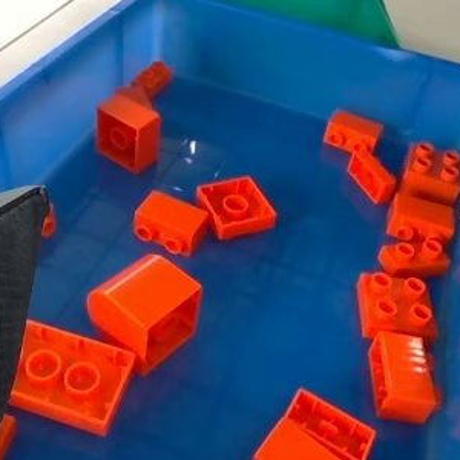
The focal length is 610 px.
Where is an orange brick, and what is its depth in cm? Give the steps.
Position in the image: (144, 308)
Endpoints: (112, 339), (185, 274)
Size in the image = sqrt((185 - 112)^2 + (339 - 274)^2) = 98 px
True size: about 3.6 cm
Distance = focal length * true size / size in the image = 610 * 3.6 / 98 = 22.4 cm
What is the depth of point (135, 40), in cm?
36.4
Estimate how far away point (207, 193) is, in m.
0.29
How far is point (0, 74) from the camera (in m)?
0.38
